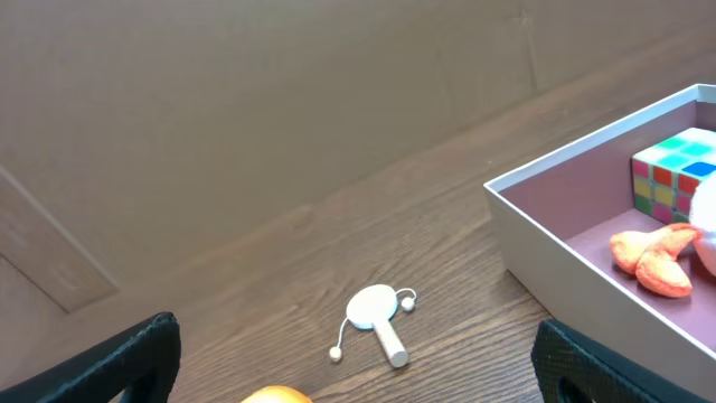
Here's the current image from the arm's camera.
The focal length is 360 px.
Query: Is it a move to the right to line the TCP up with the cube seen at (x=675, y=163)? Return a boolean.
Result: True
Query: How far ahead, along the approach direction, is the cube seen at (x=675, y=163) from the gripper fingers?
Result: The cube seen at (x=675, y=163): 7.5 inches.
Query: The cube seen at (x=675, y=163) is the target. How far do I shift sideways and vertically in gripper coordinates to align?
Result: It's 9.5 inches right and 0.9 inches down.
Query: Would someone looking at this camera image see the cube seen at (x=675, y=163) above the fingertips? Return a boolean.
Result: True.
